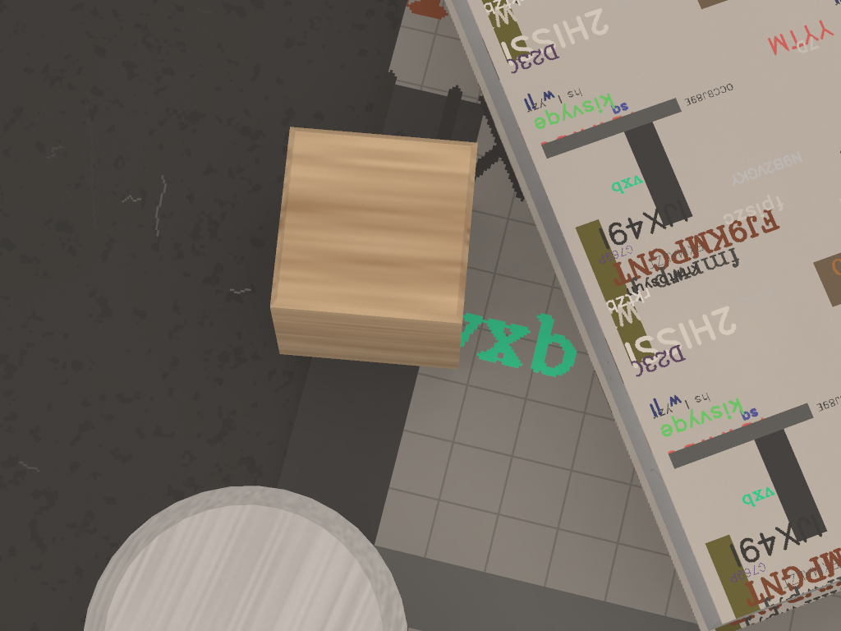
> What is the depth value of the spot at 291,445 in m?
Its depth is about 0.504 metres.
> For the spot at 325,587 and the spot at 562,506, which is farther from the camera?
the spot at 562,506
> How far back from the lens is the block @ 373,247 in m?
I'd say 0.474 metres.
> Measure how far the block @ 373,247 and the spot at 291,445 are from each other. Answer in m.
I'd say 0.056 metres.
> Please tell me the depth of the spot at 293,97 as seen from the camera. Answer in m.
Close to 0.529 metres.
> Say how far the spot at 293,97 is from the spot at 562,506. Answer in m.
Best guess: 0.117 metres.
